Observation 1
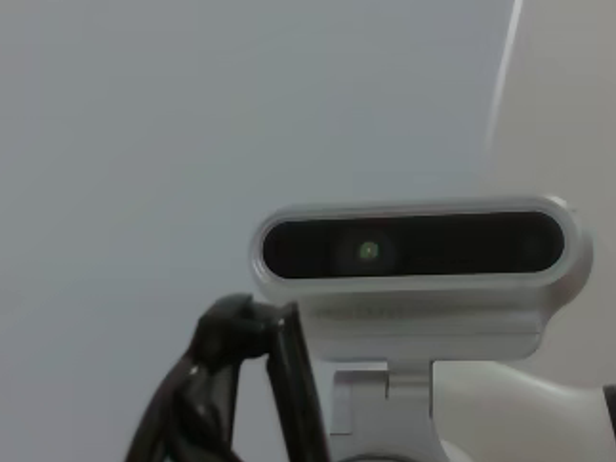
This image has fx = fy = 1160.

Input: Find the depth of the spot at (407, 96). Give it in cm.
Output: about 75.2 centimeters
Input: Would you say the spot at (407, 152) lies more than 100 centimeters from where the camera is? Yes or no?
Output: no
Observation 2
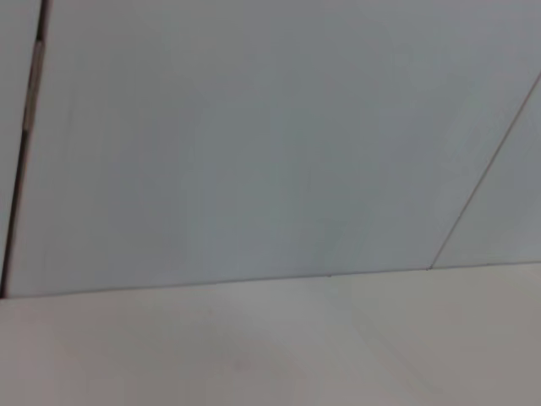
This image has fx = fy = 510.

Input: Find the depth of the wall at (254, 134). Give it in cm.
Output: about 32.6 centimeters
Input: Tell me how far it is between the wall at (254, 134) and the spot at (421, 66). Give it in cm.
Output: about 13.4 centimeters
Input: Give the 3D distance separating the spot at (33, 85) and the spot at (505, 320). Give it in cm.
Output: about 45.4 centimeters
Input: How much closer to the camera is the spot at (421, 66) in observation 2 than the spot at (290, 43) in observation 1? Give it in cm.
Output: 39.8 centimeters
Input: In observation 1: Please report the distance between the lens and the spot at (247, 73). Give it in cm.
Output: about 76.2 centimeters
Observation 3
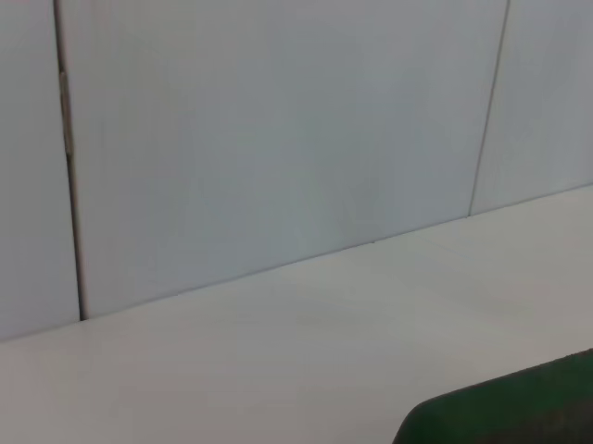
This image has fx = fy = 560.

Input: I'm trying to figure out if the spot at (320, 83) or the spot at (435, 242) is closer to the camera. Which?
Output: the spot at (320, 83)
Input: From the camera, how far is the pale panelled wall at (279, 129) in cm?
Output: about 40.1 centimeters
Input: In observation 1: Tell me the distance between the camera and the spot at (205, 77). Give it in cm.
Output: about 76.5 centimeters
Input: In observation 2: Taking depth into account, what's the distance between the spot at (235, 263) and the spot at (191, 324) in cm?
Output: about 6.6 centimeters
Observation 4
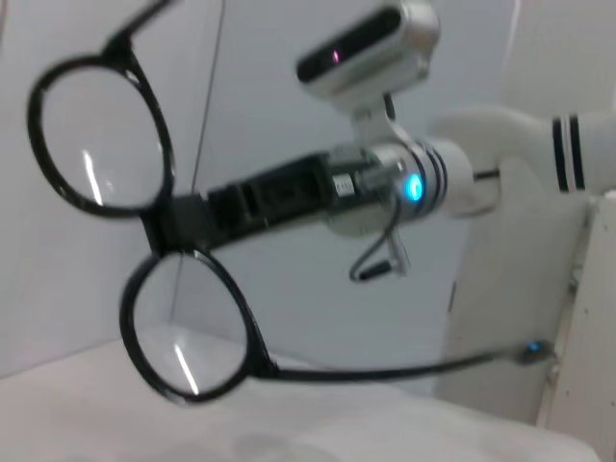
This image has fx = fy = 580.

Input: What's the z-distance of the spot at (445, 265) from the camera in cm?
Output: about 76.8 centimeters
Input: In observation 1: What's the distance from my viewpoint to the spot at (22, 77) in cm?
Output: about 77.7 centimeters
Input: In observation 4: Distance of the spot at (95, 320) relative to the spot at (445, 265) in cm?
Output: about 44.0 centimeters
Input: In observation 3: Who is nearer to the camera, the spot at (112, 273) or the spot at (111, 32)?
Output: the spot at (111, 32)
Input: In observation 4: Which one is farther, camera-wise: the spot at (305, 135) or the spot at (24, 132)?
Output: the spot at (305, 135)
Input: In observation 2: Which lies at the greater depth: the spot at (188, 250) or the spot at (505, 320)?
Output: the spot at (505, 320)
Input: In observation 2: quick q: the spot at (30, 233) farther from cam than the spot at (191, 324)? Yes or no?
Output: no
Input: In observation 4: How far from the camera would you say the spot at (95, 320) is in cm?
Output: about 68.8 centimeters
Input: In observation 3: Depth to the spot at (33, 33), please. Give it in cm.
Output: about 29.1 centimeters
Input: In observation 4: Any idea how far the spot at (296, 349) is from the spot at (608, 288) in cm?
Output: about 137.8 centimeters
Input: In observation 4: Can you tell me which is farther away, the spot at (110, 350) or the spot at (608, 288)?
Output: the spot at (608, 288)
